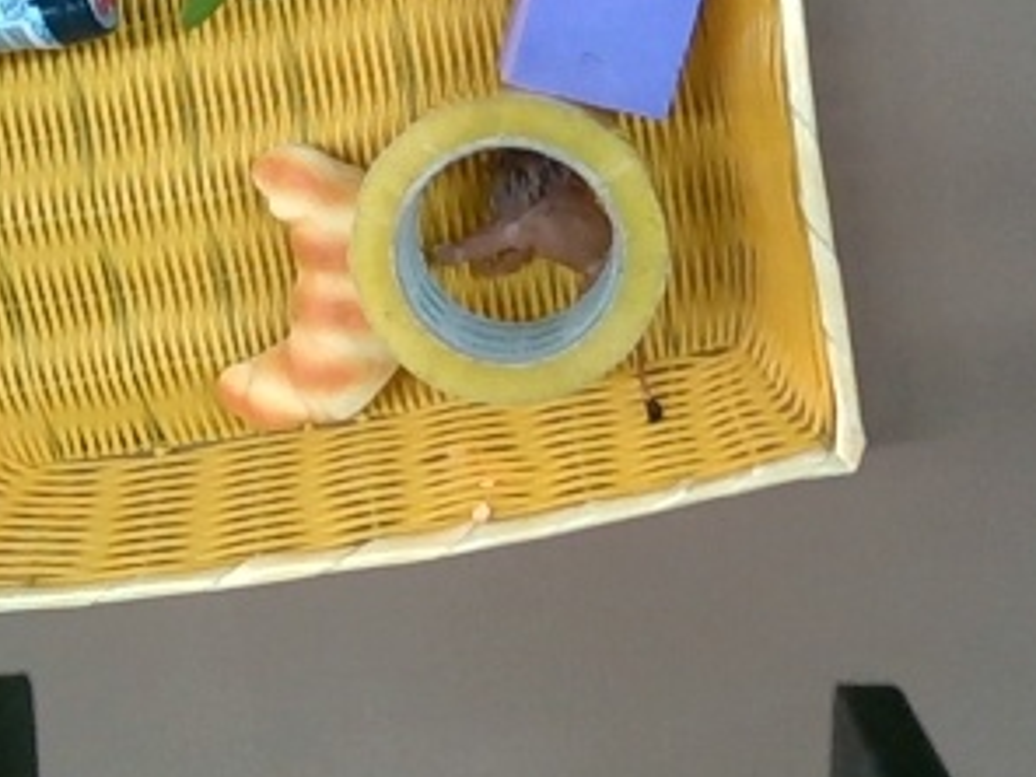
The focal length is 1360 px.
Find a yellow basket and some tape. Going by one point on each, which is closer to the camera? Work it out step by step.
Yellow basket: at (33, 250), depth ~ 55.7 cm
Tape: at (484, 358), depth ~ 48.8 cm
Compare the depths: 48.8 < 55.7
Answer: tape
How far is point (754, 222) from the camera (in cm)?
53.2
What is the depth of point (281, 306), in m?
0.561
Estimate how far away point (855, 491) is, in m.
0.572
